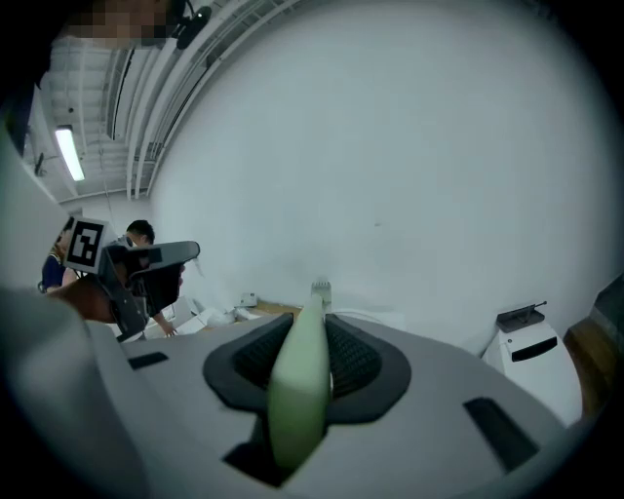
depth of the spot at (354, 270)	61cm.
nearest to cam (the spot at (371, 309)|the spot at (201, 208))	The spot at (371, 309).
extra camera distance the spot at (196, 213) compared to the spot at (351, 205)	57cm.
